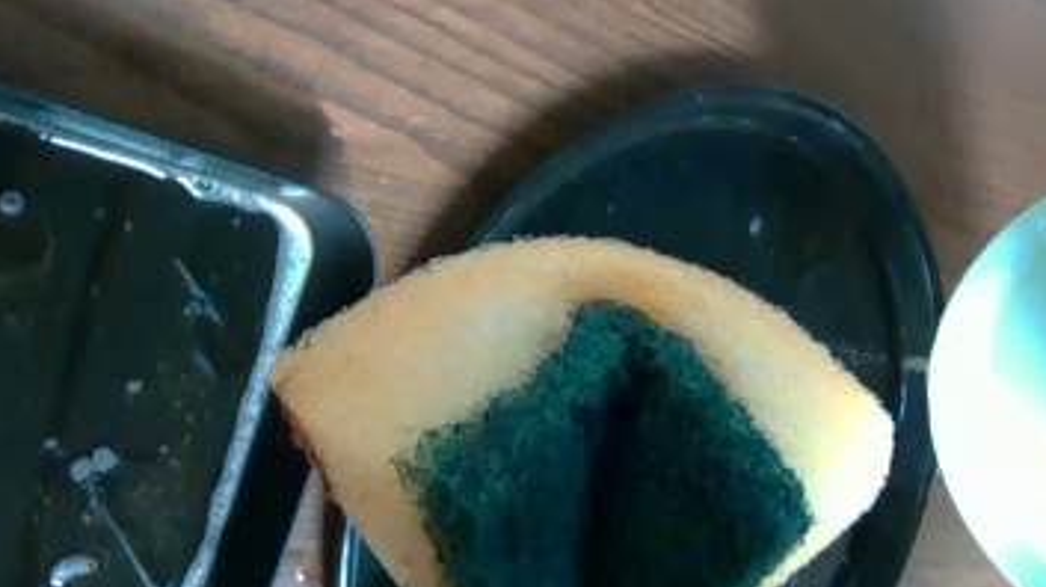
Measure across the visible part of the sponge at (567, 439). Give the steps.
Real span ≈ 3.8 cm
Edges: (398, 577), (748, 293)
Span in the image = sqrt((748 - 398)^2 + (577 - 293)^2) = 451 px
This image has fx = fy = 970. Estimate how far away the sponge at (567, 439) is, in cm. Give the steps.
Depth = focal length * real span / span in the image = 970 * 3.8 / 451 = 8.2 cm
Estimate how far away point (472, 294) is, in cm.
8.2
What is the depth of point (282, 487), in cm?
30.5
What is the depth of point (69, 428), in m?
0.285
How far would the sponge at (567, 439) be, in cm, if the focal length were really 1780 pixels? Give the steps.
Depth = focal length * real span / span in the image = 1780 * 3.8 / 451 = 15.0 cm
